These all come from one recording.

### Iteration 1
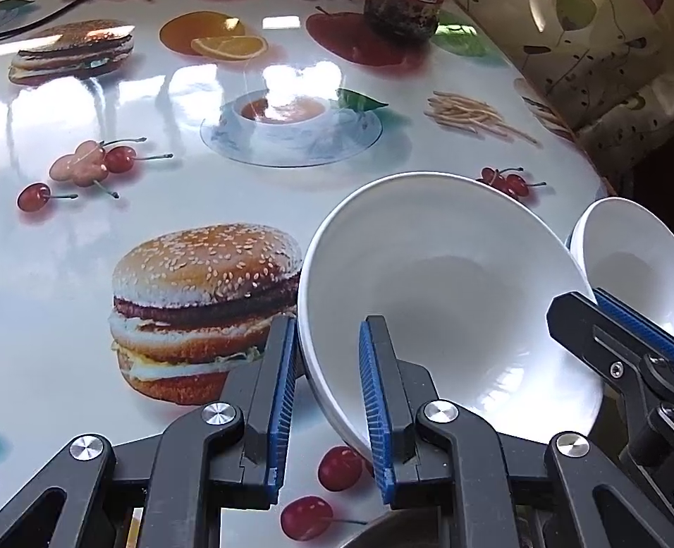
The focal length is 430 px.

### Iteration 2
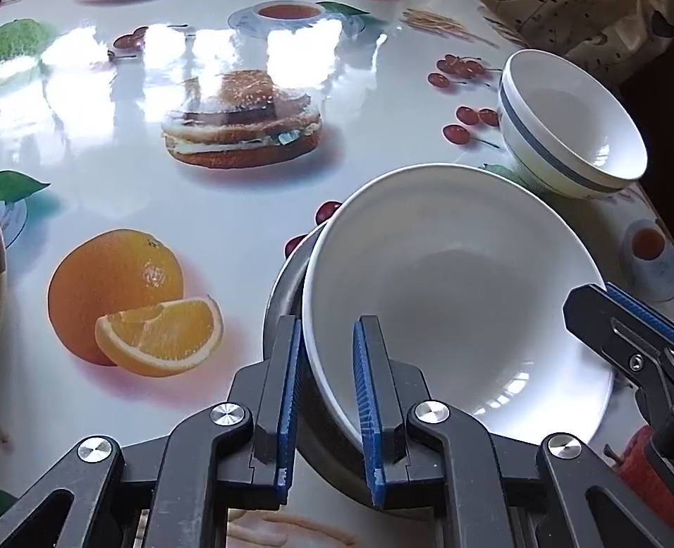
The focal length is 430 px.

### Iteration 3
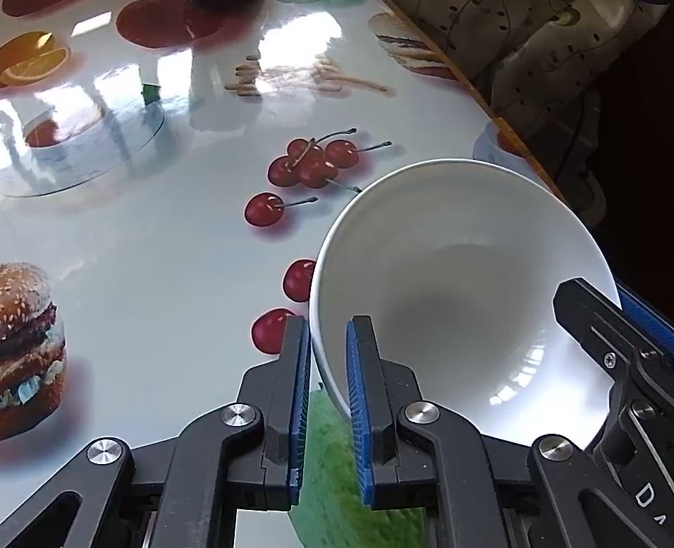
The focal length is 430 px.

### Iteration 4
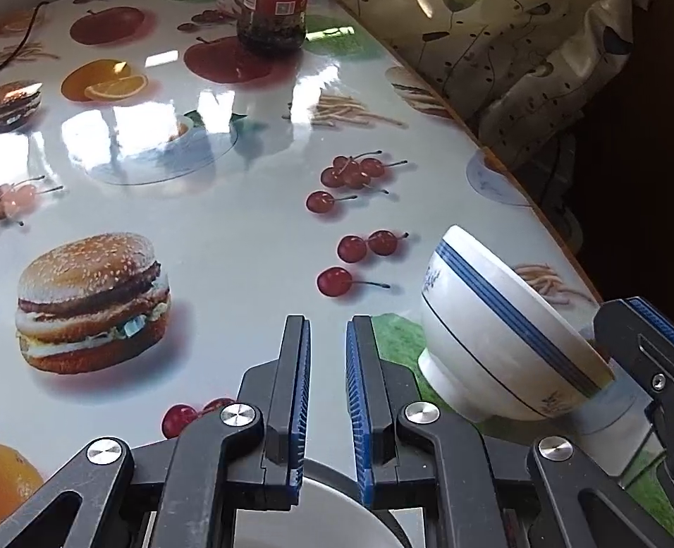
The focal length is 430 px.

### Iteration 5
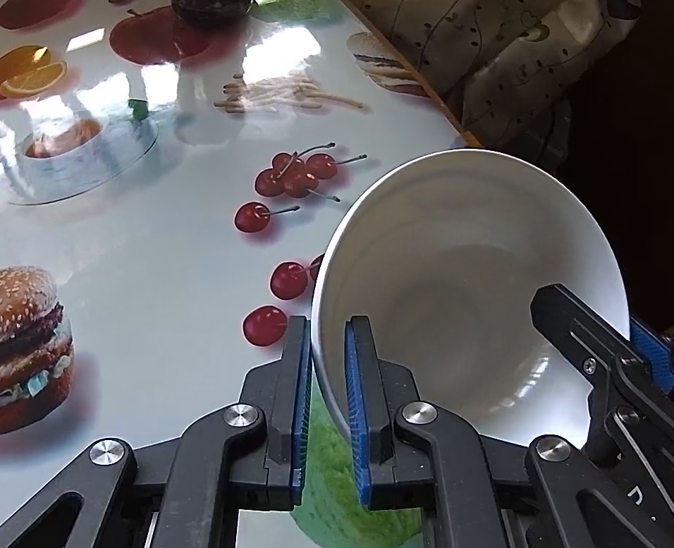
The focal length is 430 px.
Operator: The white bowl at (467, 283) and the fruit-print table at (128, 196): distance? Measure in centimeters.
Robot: 17.2 centimetres
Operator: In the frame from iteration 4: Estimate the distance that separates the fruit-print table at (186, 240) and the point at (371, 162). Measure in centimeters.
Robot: 14.0 centimetres
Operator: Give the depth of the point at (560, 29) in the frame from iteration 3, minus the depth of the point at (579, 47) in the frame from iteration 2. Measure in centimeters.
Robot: -12.8 centimetres
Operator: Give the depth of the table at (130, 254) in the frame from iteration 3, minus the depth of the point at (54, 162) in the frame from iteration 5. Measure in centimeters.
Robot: -2.8 centimetres
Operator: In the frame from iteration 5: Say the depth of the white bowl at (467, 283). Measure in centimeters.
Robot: 16.0 centimetres
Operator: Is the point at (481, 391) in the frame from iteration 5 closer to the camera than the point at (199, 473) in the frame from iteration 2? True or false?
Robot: false
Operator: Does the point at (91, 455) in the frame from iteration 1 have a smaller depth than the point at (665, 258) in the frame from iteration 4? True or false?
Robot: true
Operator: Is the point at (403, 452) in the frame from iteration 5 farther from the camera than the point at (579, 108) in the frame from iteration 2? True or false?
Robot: false
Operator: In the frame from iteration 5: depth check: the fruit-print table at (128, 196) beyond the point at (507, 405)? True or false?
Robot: true
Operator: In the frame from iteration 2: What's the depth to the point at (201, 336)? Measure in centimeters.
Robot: 17.4 centimetres
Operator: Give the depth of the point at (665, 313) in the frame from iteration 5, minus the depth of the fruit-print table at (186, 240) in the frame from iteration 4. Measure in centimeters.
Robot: 48.6 centimetres
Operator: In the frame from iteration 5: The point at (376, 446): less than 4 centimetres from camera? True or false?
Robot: false
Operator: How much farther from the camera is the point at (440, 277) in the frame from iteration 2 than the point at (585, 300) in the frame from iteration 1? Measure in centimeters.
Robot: 2.2 centimetres
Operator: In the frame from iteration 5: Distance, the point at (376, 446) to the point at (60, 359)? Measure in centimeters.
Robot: 16.1 centimetres
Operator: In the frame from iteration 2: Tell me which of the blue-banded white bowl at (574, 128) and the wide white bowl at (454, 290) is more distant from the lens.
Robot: the blue-banded white bowl
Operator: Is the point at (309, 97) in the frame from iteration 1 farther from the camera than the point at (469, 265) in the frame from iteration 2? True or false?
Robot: true
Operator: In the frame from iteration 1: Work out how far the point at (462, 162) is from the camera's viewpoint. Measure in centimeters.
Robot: 26.3 centimetres
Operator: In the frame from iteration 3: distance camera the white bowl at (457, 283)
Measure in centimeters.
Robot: 15.8 centimetres
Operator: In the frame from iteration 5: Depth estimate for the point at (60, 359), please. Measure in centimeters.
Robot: 16.7 centimetres
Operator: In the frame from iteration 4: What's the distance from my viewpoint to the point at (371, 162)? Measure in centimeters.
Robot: 29.9 centimetres
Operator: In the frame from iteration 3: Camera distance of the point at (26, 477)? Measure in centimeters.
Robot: 13.1 centimetres
